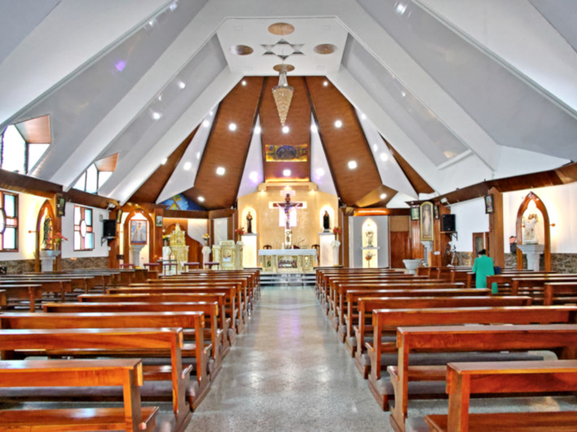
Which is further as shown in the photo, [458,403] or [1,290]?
[1,290]

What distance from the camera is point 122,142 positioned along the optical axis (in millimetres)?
12067

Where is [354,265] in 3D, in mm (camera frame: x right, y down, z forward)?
(2739, 2076, 18032)

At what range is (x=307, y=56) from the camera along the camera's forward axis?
1150 centimetres

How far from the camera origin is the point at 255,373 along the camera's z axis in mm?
4112

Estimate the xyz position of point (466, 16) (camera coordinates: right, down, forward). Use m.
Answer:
(2.67, -3.00, 6.49)

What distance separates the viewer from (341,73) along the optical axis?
12.6m

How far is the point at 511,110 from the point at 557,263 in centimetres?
393

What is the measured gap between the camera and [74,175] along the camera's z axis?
11.3 meters

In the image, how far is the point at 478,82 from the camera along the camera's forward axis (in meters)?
8.36

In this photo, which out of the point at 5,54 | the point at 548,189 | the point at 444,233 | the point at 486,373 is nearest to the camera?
the point at 486,373

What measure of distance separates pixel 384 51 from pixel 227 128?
8.24m

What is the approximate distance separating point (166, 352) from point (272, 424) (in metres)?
1.16

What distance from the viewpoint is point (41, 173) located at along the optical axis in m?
10.1

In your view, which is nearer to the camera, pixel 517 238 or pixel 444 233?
pixel 517 238

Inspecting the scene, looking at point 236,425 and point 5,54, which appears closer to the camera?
point 236,425

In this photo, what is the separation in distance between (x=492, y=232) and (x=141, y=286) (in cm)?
923

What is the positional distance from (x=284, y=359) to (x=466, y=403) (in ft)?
10.1

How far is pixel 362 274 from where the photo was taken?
27.9ft

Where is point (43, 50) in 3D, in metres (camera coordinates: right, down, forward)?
(-3.67, -2.49, 6.44)

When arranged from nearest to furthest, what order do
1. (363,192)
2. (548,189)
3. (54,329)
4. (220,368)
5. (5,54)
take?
(54,329), (220,368), (5,54), (548,189), (363,192)

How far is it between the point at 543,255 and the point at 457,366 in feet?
32.7

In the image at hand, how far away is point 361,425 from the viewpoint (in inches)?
114
